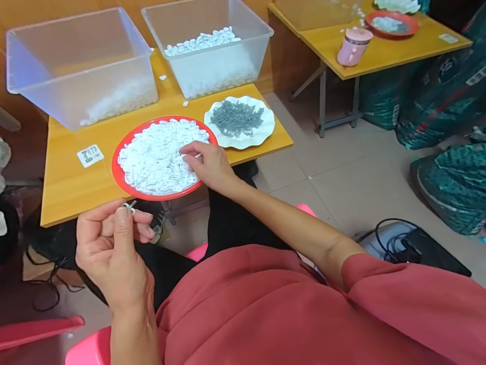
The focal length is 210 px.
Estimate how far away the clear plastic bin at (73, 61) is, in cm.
56.9
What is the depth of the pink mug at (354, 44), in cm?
67.4
